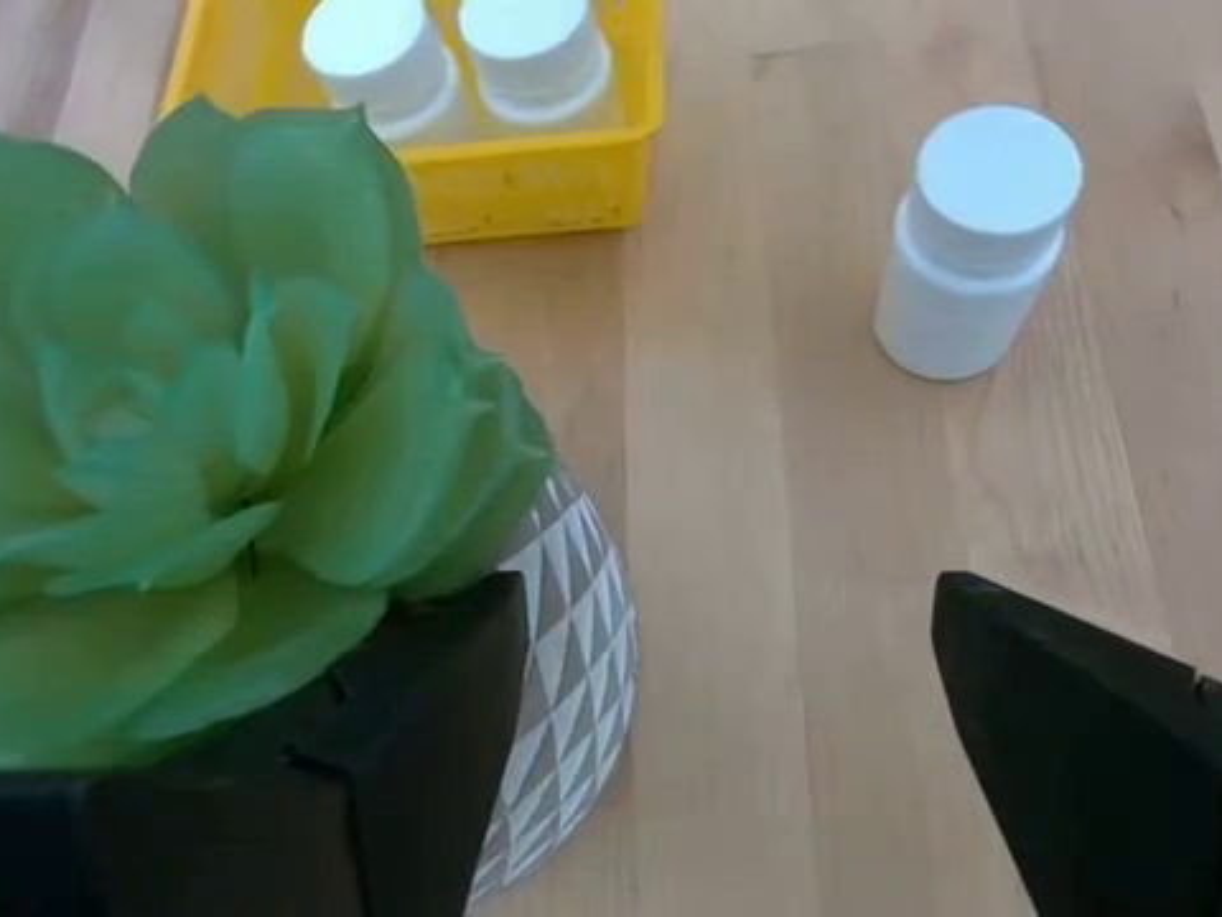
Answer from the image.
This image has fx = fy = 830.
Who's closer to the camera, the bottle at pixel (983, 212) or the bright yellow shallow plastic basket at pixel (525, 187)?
the bottle
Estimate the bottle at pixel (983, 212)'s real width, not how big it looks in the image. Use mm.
roughly 38 millimeters
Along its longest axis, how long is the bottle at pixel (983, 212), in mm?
roughly 74 millimeters
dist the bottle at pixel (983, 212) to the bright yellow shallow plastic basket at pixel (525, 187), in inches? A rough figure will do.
roughly 5 inches
